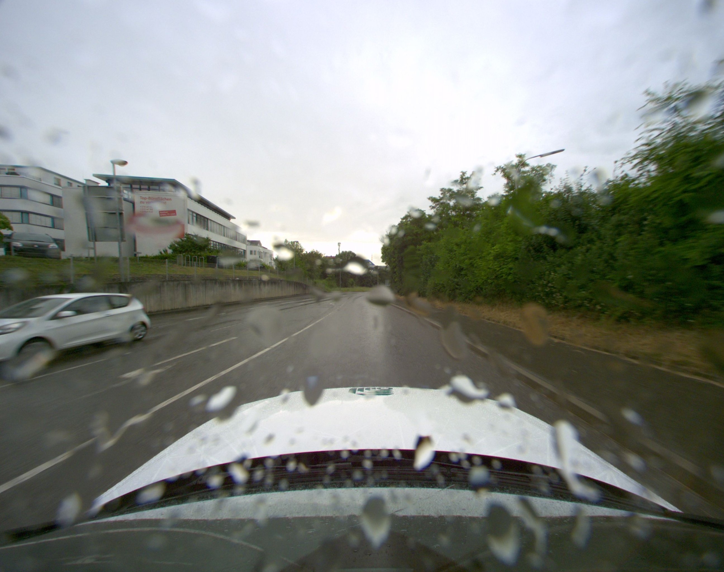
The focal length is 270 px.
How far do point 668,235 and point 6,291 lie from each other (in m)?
20.0

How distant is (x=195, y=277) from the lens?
63.4ft

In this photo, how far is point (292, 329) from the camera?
389 inches

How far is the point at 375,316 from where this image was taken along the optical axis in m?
13.9

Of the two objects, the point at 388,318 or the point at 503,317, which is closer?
the point at 503,317

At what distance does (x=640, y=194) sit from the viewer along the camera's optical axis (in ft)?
18.1

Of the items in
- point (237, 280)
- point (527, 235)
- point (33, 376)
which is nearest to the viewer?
point (33, 376)

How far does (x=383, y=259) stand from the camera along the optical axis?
45.7 metres

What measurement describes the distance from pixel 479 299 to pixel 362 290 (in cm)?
6615

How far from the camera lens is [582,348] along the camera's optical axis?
234 inches

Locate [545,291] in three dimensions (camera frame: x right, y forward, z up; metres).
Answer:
(5.66, 8.59, -0.22)

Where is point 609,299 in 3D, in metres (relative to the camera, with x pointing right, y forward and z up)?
(5.86, 6.54, -0.37)

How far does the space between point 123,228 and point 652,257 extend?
20.4 m

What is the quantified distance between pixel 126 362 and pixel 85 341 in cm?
124

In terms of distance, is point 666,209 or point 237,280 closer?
point 666,209

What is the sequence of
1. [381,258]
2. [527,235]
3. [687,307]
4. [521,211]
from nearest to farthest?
1. [687,307]
2. [527,235]
3. [521,211]
4. [381,258]

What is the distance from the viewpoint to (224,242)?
51.0m

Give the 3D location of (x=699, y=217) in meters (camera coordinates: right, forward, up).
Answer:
(6.25, 5.09, 1.24)

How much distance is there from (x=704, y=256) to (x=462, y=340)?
14.7 ft

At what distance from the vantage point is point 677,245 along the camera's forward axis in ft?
16.2

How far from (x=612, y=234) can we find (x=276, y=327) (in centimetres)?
1084

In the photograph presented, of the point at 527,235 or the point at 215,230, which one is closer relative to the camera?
the point at 527,235

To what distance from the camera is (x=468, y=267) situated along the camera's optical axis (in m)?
15.0
